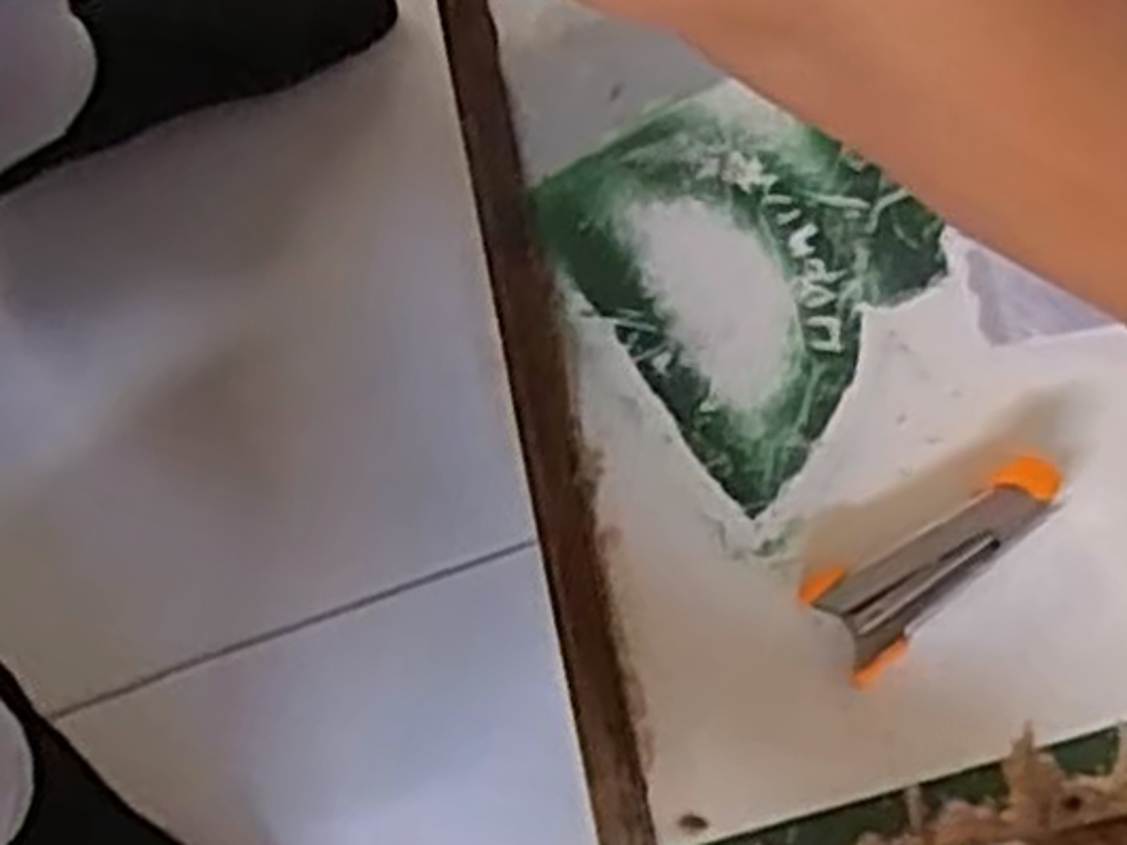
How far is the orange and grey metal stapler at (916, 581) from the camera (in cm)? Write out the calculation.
Endpoints: (827, 619), (1059, 468)
Real span ≈ 9.0 cm
Span in the image = sqrt((1059 - 827)^2 + (619 - 468)^2) = 277 px
Focal length ≈ 1560 px
Distance = focal length * real span / span in the image = 1560 * 9.0 / 277 = 50.7 cm
